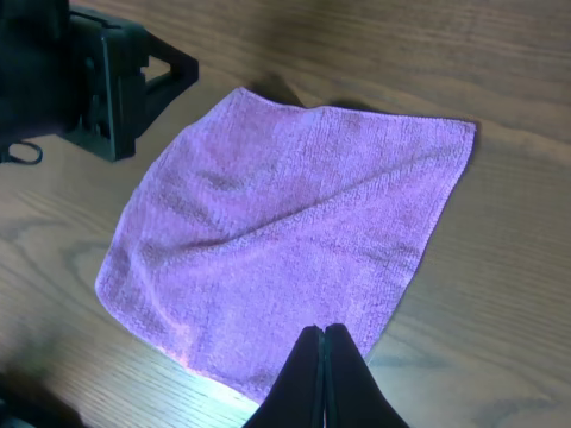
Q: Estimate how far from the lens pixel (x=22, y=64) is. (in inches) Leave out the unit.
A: 7.0
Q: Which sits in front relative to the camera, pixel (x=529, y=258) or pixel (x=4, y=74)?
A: pixel (x=4, y=74)
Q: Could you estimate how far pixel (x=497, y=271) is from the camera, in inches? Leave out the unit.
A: 11.6
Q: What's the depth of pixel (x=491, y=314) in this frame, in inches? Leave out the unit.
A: 11.7
